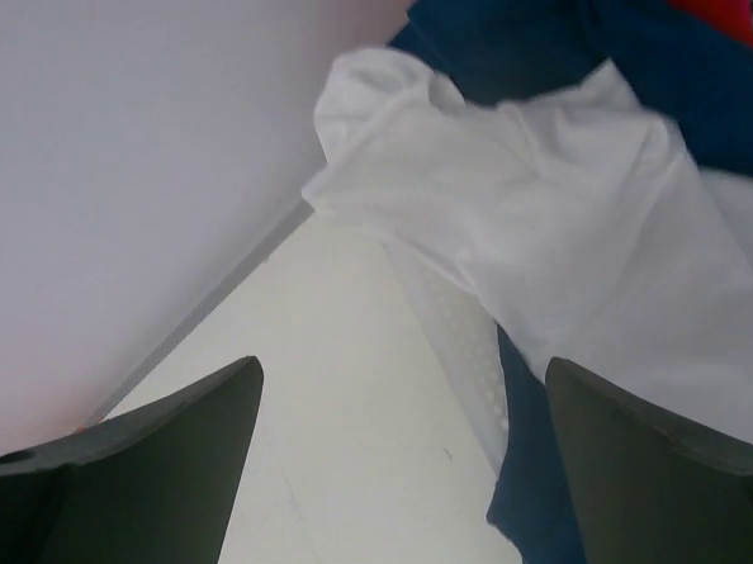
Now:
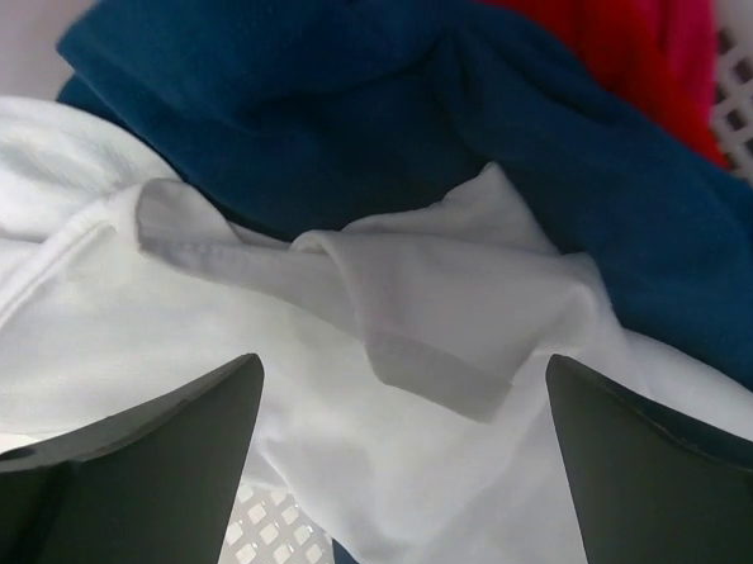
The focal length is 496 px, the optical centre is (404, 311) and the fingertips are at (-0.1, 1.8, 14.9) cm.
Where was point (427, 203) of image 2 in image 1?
[570, 83]
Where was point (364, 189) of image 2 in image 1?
[536, 75]
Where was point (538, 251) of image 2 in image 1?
[636, 112]
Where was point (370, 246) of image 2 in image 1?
[538, 111]
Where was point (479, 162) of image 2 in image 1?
[600, 59]
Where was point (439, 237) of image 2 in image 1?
[576, 105]
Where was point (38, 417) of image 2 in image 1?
[353, 214]
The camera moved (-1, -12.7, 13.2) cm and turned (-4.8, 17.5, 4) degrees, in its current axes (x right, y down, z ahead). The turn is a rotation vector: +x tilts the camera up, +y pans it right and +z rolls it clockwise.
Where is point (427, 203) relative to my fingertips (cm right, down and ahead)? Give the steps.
Match in image 1: (570, 83)
Lens distortion: small
Corrected for the turn = (570, 83) rotated by (4.8, -17.5, -4) degrees = (399, 37)
Disparity in y = 37 - 203 = -166 px
Pixels from centre = 37 - 311 = -274 px
Depth = (focal length · move down - pixels from centre · move ahead) / disparity = (496 · (-12.7) - (-274) · 13.2) / (-166) = (-6299.2 - (-3616.8)) / (-166) = -2682.4 / (-166) = 16.2 cm
Right of the camera = (x - centre x) · depth / focal length = (427 - 404) · 16.2 / 496 = 0.8 cm
Down from the camera = (y - centre y) · depth / focal length = (203 - 311) · 16.2 / 496 = -3.5 cm
From the fingertips = (right, down, depth) - fingertips = (0.8, -3.5, 16.2) - (-0.1, 1.8, 14.9) = (0.9, -5.3, 1.3) cm
Is that point where the fingertips would close? no
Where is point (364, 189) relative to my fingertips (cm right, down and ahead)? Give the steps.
Match in image 1: (536, 75)
Lens distortion: small
Corrected for the turn = (536, 75) rotated by (4.8, -17.5, -4) degrees = (366, 26)
Disparity in y = 26 - 189 = -163 px
Pixels from centre = 26 - 311 = -285 px
Depth = (focal length · move down - pixels from centre · move ahead) / disparity = (496 · (-12.7) - (-285) · 13.2) / (-163) = (-6299.2 - (-3762)) / (-163) = -2537.2 / (-163) = 15.6 cm
Right of the camera = (x - centre x) · depth / focal length = (364 - 404) · 15.6 / 496 = -1.3 cm
Down from the camera = (y - centre y) · depth / focal length = (189 - 311) · 15.6 / 496 = -3.8 cm
From the fingertips = (right, down, depth) - fingertips = (-1.3, -3.8, 15.6) - (-0.1, 1.8, 14.9) = (-1.2, -5.6, 0.7) cm
Is that point where the fingertips would close? no
